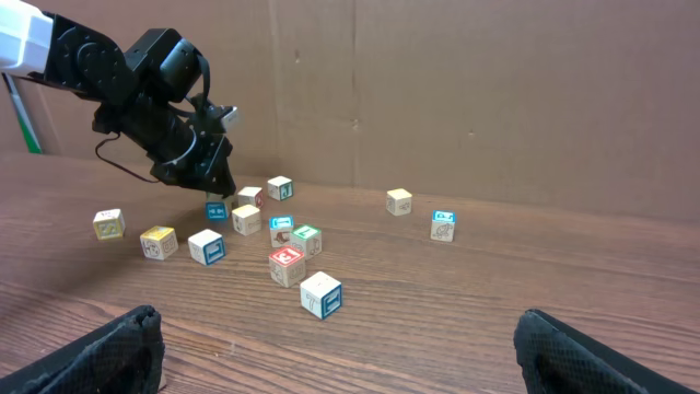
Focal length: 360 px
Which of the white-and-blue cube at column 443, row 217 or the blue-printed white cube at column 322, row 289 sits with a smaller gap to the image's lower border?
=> the blue-printed white cube
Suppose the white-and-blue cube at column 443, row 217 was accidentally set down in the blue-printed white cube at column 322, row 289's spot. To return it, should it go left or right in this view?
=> right
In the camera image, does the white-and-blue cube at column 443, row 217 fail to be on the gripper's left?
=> yes
